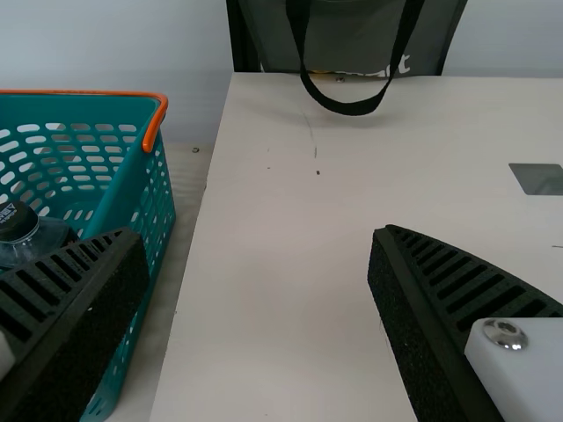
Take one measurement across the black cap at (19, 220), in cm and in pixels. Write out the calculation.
True span ≈ 3.7 cm
Edge pixels: (19, 201), (19, 238)
Apparent span = 238 - 201 = 37 px
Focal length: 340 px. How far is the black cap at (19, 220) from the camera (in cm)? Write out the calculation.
Depth = focal length × true span / apparent span = 340 × 3.7 / 37 = 34.0 cm
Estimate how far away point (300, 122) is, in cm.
46.2
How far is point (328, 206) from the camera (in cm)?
36.8
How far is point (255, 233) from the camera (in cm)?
34.6
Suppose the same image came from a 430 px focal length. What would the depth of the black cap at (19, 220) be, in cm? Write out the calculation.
Depth = focal length × true span / apparent span = 430 × 3.7 / 37 = 43.0 cm
